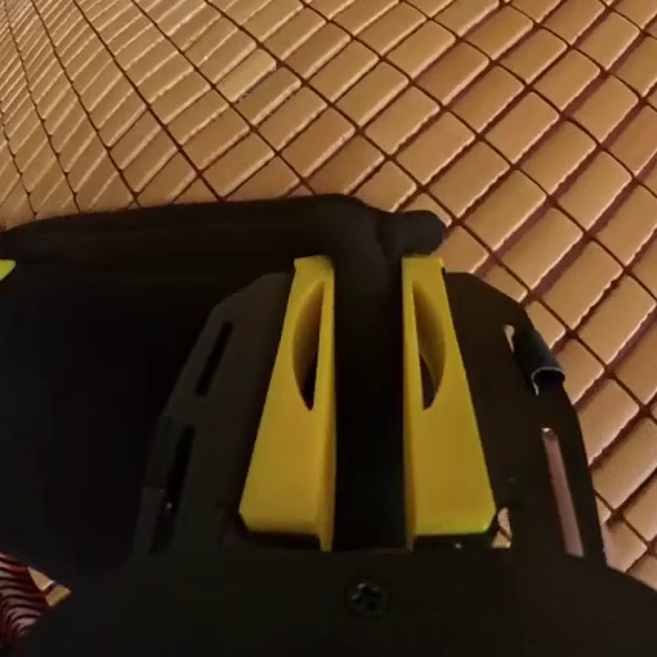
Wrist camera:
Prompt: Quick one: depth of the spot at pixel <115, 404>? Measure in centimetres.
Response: 19.8 cm

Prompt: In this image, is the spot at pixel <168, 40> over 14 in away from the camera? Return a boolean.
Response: false

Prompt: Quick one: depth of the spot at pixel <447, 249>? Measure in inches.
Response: 6.6 in

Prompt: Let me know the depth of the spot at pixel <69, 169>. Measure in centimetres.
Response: 23.3 cm

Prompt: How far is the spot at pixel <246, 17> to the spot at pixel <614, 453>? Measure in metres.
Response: 0.288 m

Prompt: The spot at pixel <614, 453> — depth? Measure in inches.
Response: 5.6 in

